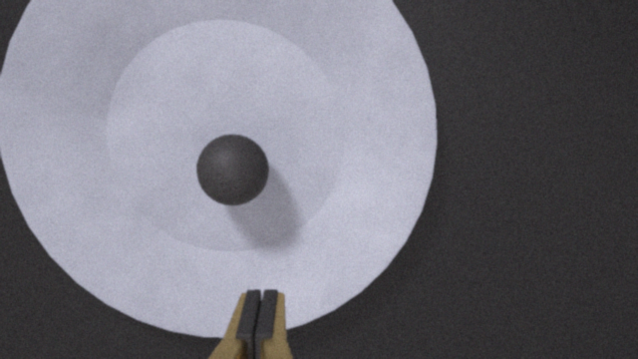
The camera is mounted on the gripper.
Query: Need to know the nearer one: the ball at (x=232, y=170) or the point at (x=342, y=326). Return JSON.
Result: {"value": "ball at (x=232, y=170)"}
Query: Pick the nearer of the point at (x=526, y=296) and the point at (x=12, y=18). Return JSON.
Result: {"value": "point at (x=12, y=18)"}
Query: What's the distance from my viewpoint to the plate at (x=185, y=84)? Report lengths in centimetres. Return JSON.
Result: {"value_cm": 28.1}
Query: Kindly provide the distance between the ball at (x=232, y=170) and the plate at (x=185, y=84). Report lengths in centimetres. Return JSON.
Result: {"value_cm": 6.5}
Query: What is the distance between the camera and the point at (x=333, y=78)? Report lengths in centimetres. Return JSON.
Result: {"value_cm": 28.4}
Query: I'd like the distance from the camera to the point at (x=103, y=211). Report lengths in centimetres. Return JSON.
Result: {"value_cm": 29.4}
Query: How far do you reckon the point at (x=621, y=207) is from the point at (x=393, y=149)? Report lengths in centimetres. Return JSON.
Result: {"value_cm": 16.4}
